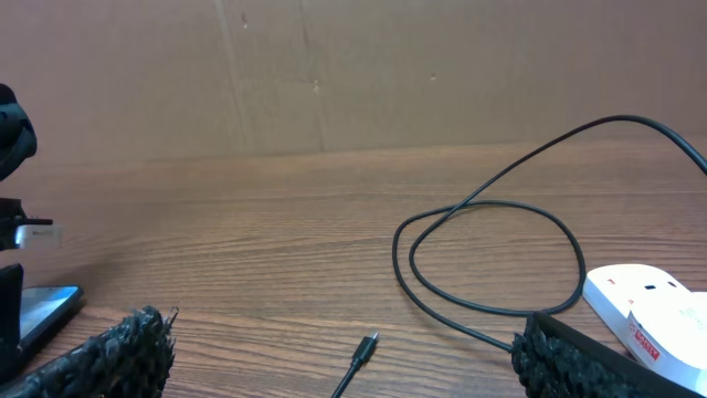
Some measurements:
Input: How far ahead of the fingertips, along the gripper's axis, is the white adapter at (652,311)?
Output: About 4.6 inches.
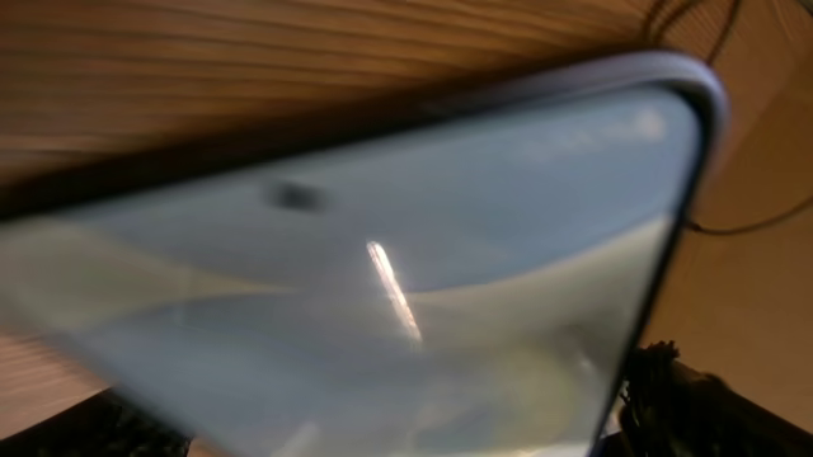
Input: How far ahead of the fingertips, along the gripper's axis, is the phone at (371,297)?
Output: About 4.8 inches.
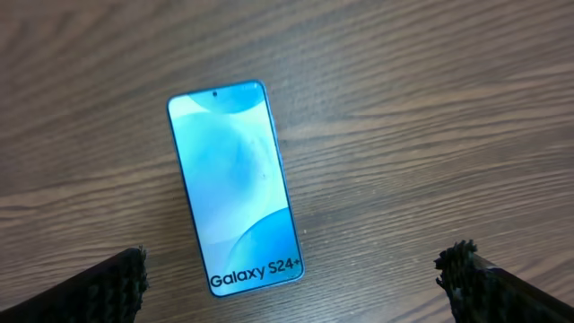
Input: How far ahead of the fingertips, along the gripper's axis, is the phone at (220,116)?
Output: About 5.4 inches.
